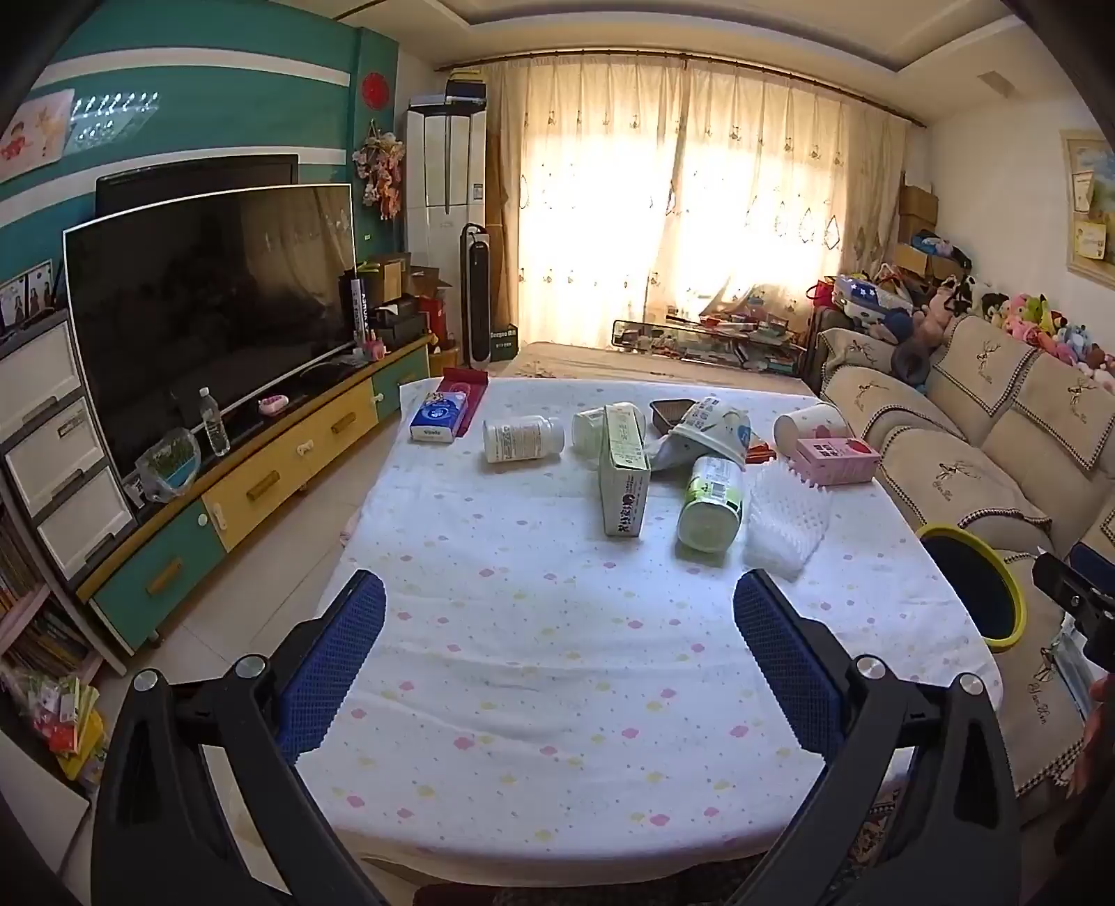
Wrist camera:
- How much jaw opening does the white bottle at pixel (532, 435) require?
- 0.046m
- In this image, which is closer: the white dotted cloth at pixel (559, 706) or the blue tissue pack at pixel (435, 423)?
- the white dotted cloth
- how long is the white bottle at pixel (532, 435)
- 0.086m
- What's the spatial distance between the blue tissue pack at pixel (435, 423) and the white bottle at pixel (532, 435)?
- 0.130m
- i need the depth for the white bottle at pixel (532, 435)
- 0.456m
